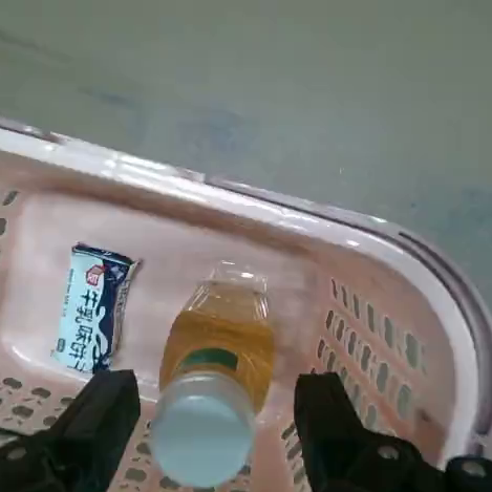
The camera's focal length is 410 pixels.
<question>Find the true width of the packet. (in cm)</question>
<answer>4.2 cm.</answer>
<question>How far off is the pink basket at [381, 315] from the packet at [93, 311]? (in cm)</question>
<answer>19.5 cm.</answer>
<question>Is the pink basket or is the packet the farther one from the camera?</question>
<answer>The packet.</answer>
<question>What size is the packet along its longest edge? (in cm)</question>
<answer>8.8 cm.</answer>
